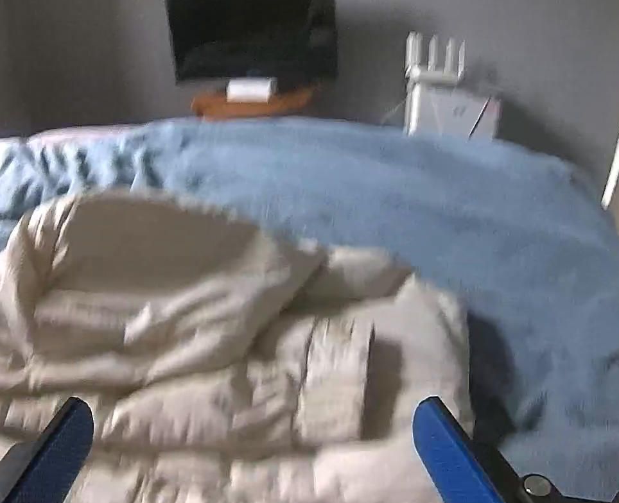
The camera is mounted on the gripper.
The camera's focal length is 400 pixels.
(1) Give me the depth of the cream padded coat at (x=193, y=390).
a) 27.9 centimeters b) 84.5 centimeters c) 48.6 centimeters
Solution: a)
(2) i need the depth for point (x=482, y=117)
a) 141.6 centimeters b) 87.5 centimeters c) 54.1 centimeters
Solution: a)
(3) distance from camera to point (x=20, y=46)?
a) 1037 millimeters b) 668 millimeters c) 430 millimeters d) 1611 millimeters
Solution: d)
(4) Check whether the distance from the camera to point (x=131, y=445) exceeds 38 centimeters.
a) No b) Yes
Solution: a)
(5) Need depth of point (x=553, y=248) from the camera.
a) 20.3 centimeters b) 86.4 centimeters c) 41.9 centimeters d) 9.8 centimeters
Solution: c)
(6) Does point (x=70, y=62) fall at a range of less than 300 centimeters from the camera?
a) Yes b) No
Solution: a)
